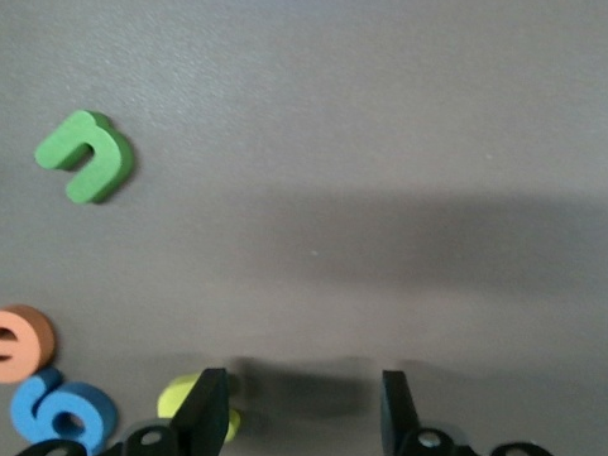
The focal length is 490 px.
The 3D distance between the spot at pixel (398, 346) and the spot at pixel (516, 321) comes to 0.040 m.
The distance between the lens and the spot at pixel (66, 258) is 0.173 m.
Along the camera's viewing axis, the spot at pixel (335, 356) is 0.168 m out.
The real-world distance between the spot at pixel (82, 33) and the spot at pixel (66, 258) is approximately 0.075 m.
